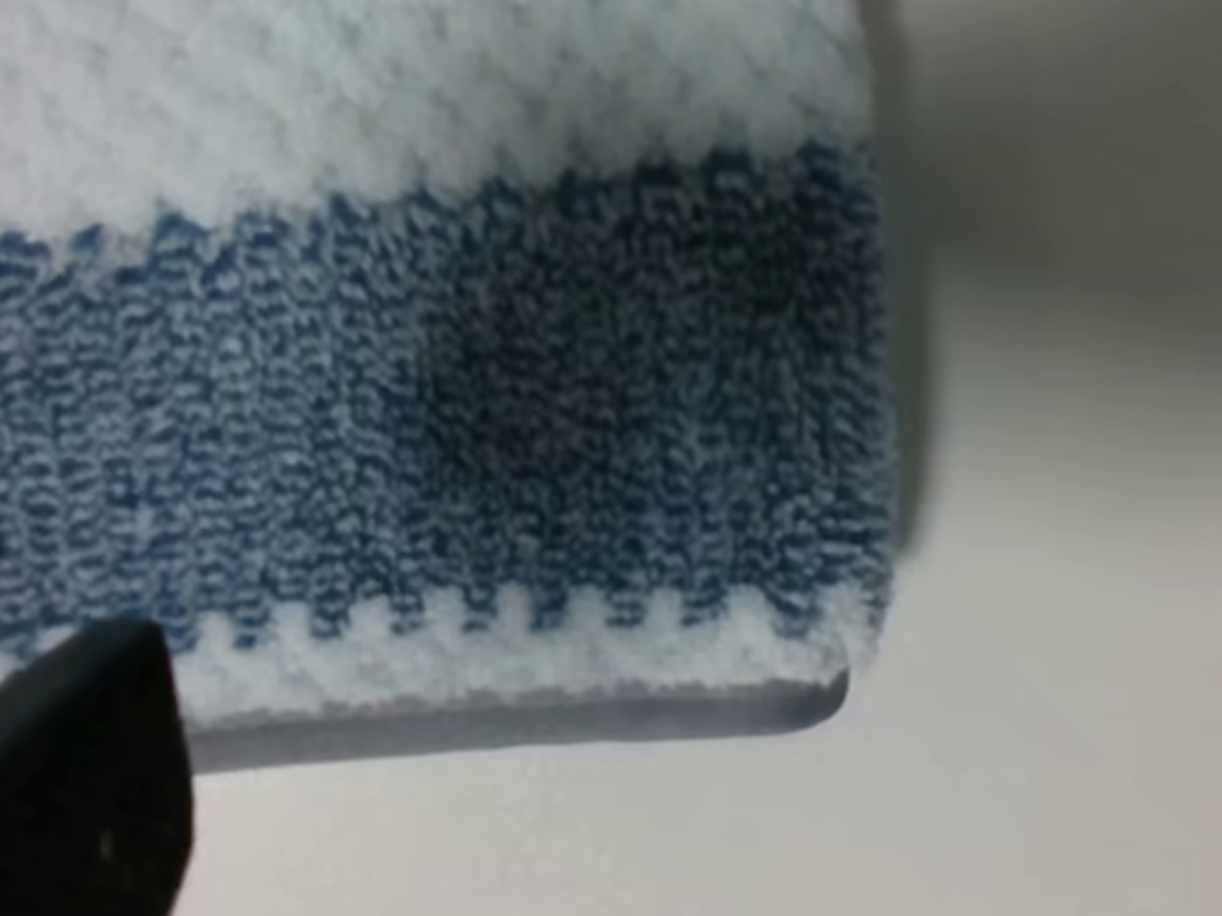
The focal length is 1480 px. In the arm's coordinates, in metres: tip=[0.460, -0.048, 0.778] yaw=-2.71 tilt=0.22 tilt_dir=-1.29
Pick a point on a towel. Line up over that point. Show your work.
Towel: pixel (508, 461)
Spot straight below the gripper: (761, 588)
Offset right in the picture ≈ -0.026 m
Offset up in the picture ≈ 0.012 m
Picture right, in the arm's axes = (cos(yaw), sin(yaw)) = (cos(-2.71), sin(-2.71)) = (-0.908, -0.418)
Picture up, in the arm's axes = (-sin(yaw), cos(yaw)) = (0.418, -0.908)
Move = offset right · picture right + offset up · picture up = -0.026 · (-0.908, -0.418) + 0.012 · (0.418, -0.908) = (0.029, 0.000) m
Target = tip + move = (0.460, -0.048) + (0.029, 0.000) = (0.489, -0.048) m
Length of the move = √(0.029² + 0.000²) = 0.029 m
Lined up before moving (within 0.02 m)? 0.029 ≥ 0.02, so no
